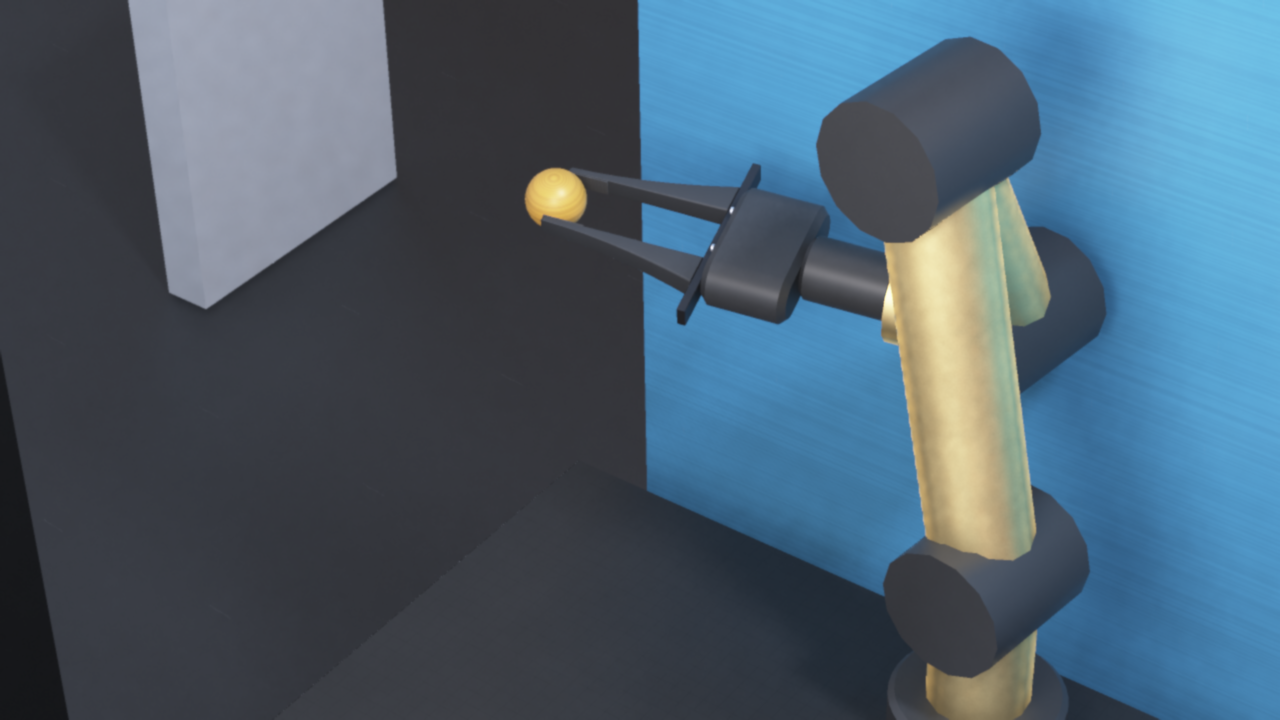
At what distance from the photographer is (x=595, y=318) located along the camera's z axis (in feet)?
11.90

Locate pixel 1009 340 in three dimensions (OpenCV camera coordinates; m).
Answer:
(0.211, -0.011, 1.615)

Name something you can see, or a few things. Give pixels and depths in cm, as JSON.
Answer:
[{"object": "ball", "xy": [556, 196], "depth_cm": 181.2}]

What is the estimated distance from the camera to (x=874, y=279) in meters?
1.75

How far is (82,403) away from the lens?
3499 millimetres

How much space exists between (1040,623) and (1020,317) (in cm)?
18.4

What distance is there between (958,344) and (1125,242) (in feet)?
0.66

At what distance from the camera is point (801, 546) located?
6.772 feet

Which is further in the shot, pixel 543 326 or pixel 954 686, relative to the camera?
pixel 543 326

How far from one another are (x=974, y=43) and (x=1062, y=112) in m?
0.17

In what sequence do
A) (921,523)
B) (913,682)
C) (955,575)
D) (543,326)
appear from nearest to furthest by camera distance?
(955,575)
(913,682)
(921,523)
(543,326)

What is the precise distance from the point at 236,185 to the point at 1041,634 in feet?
6.18

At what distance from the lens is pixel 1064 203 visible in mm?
1755

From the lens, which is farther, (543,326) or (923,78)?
(543,326)

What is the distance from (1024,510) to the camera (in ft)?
5.44

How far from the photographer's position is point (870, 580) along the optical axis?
2037 mm

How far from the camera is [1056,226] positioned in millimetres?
1768

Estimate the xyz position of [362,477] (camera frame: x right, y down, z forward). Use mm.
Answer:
(-331, 140, 3372)
